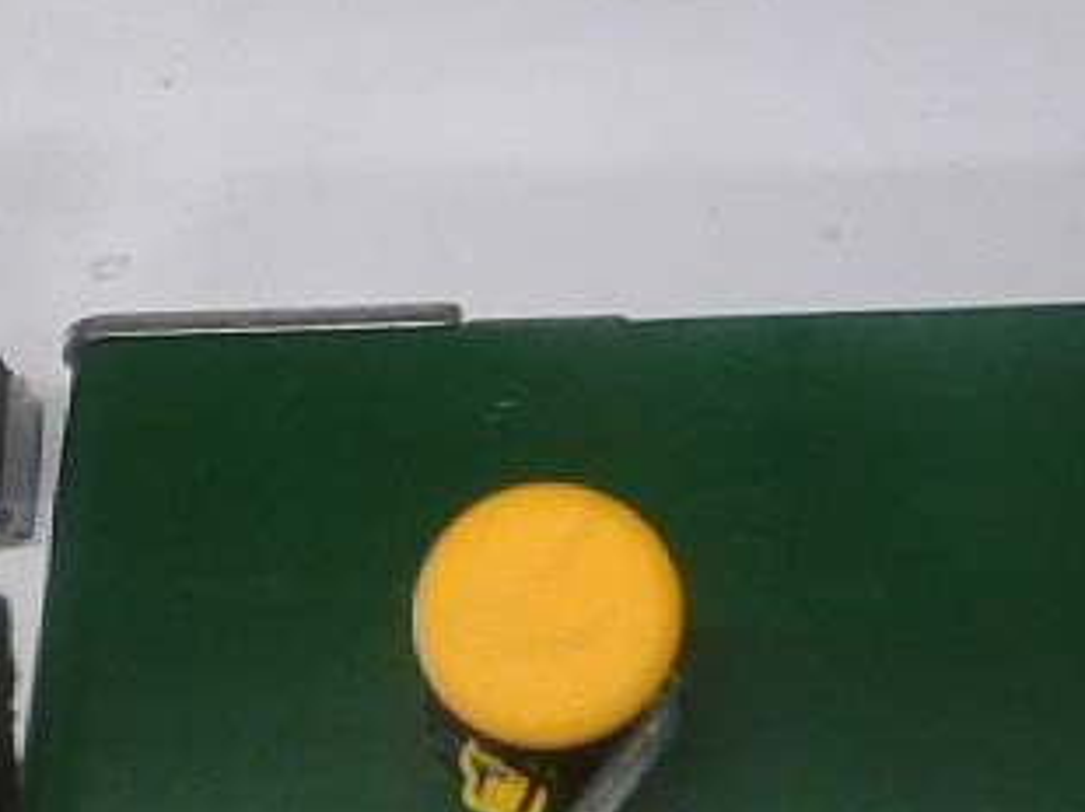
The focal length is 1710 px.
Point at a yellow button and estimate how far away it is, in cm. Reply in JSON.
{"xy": [551, 603], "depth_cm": 26.1}
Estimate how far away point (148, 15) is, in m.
0.462
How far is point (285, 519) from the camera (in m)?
0.325
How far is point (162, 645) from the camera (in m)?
0.315
